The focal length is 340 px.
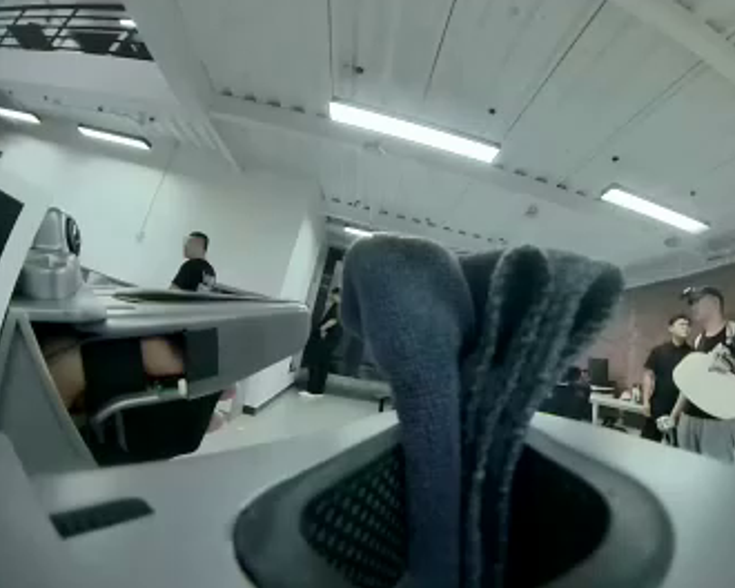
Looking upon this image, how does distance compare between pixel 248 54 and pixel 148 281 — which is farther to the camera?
pixel 148 281

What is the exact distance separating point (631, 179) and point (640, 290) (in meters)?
2.905

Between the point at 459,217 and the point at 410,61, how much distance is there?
9.014 feet

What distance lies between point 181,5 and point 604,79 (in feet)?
10.218

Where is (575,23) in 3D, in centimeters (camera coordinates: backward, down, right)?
(-124.8, -151.2, 108.2)

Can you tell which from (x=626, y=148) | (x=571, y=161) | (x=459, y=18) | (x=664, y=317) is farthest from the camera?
(x=664, y=317)

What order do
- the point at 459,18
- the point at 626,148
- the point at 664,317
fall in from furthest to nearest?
the point at 664,317, the point at 626,148, the point at 459,18

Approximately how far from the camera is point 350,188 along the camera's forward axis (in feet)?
14.638

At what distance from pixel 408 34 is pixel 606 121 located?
160.5cm

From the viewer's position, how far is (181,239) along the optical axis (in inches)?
163.03

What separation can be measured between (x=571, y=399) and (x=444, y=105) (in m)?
2.829

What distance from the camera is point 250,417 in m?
3.808

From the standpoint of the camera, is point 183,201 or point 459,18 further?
point 183,201

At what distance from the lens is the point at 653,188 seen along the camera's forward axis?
238.2 cm

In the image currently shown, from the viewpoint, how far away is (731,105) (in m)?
1.159

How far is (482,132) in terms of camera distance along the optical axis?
8.303 ft

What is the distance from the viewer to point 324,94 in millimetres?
2637

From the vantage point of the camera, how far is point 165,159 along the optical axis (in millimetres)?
4257

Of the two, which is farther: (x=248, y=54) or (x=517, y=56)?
(x=248, y=54)

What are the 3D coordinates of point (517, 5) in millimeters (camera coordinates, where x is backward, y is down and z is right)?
(-1298, -1582, 738)

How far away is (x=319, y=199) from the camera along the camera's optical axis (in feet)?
15.843

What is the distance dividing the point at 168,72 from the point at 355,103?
174.3 centimetres

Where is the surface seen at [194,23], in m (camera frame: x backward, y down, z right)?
(-2.099, -1.996, -1.481)
